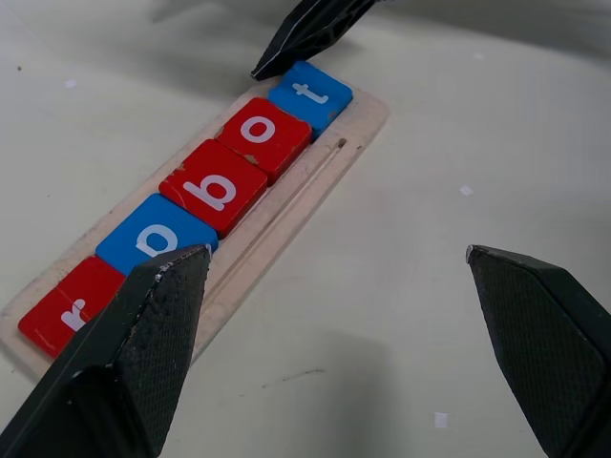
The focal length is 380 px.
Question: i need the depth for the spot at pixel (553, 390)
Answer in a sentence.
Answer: The spot at pixel (553, 390) appears at a camera distance of 6.8 centimetres.

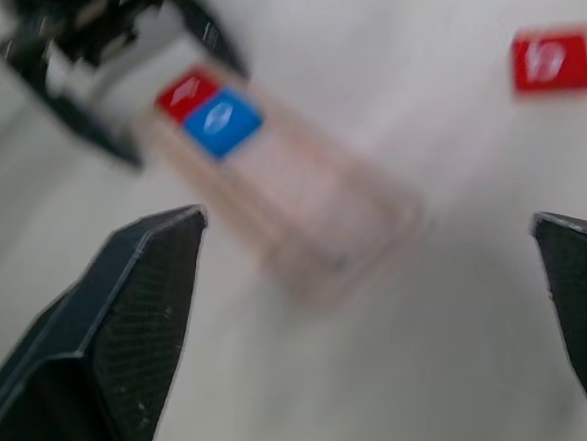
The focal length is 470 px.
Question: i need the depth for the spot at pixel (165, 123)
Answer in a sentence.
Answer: The spot at pixel (165, 123) appears at a camera distance of 25.1 centimetres.

